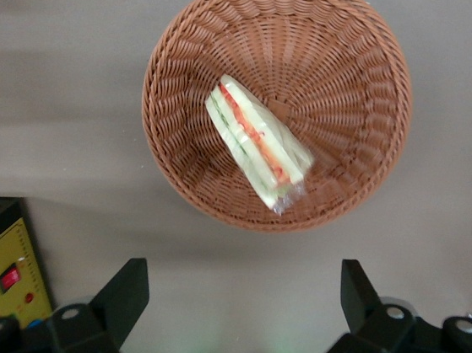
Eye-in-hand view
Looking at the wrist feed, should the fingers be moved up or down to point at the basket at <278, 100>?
To point right at the basket at <278, 100>, the image-frame shift for the gripper is up.
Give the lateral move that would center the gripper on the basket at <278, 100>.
The arm's lateral step to align the jaws with the basket at <278, 100> is 2.1 cm to the right.
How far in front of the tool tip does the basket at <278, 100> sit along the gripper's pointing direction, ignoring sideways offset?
The axial distance from the jaws to the basket at <278, 100> is 24.1 cm.
